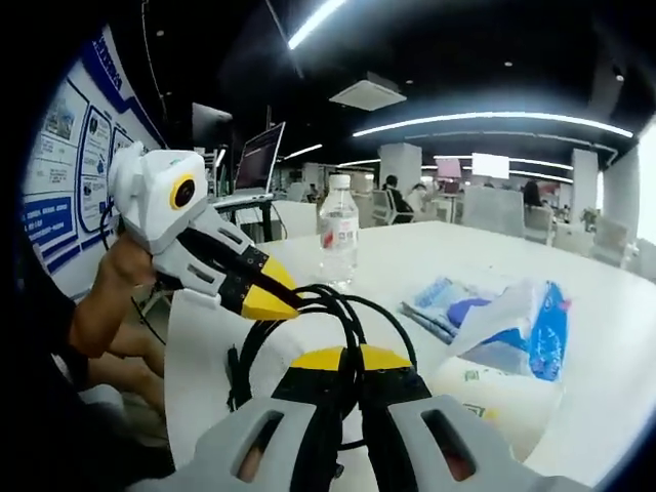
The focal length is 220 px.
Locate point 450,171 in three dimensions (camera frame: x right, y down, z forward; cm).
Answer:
(180.2, -138.2, 340.1)

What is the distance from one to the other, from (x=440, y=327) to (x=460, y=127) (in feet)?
16.45

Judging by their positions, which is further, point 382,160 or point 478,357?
point 382,160

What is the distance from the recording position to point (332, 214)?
31.4cm

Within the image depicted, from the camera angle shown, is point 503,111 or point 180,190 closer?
point 180,190

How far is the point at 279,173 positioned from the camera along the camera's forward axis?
511.0 cm

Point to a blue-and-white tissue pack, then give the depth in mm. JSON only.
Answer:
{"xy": [513, 328], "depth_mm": 121}

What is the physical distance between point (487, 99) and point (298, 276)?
4219 mm

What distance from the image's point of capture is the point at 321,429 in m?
0.05

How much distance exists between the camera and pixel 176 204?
117 millimetres

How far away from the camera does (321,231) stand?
328 millimetres

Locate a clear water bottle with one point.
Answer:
(338,241)

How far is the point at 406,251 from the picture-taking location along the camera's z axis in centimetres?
55.0

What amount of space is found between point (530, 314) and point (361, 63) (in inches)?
132.28

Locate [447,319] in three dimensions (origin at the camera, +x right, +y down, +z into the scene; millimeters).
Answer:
(123, 87, 243)

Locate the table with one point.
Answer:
(615, 338)

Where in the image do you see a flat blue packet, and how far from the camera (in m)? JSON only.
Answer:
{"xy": [446, 302], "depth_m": 0.277}

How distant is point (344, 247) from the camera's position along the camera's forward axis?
31.9 centimetres

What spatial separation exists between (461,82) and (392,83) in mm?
1133

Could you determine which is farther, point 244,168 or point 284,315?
point 244,168

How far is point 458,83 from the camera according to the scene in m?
2.35

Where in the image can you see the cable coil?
[241,374]
